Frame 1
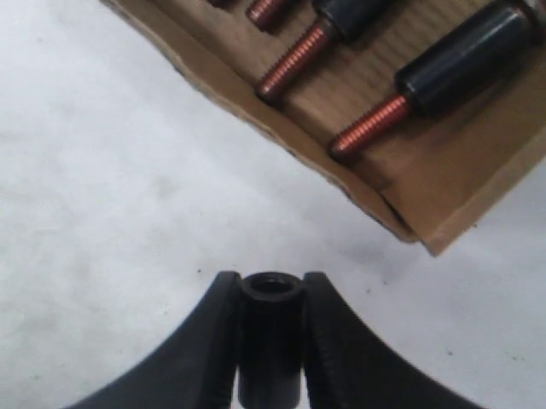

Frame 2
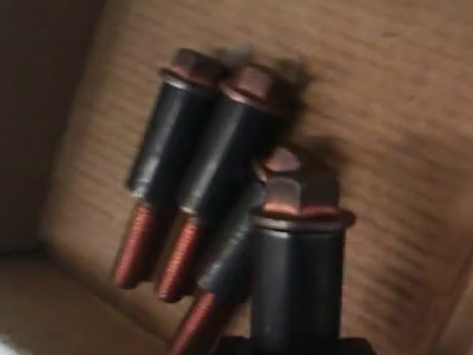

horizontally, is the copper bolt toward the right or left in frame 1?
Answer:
right
